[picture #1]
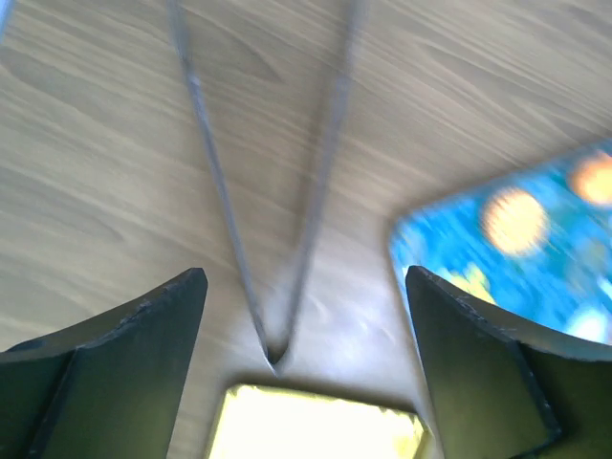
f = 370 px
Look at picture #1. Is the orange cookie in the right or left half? Right.
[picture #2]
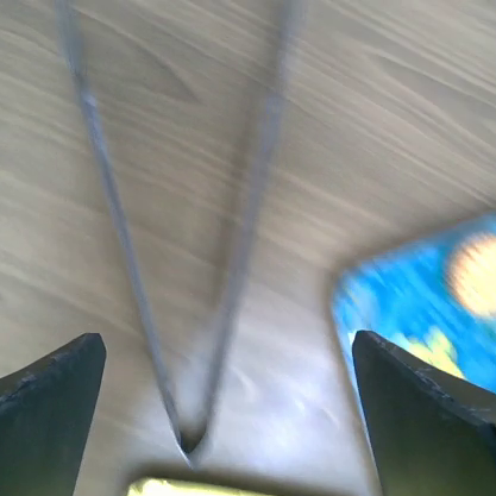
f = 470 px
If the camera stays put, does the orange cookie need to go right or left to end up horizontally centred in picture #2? Left.
